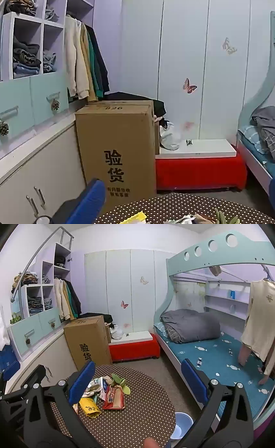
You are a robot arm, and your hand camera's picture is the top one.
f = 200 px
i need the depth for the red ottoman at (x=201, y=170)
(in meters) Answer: 1.5m
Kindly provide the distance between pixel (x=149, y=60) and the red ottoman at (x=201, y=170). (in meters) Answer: 1.0m
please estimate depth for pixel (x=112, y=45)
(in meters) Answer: 1.7m
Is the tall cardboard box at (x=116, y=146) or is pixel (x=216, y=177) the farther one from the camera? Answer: pixel (x=216, y=177)
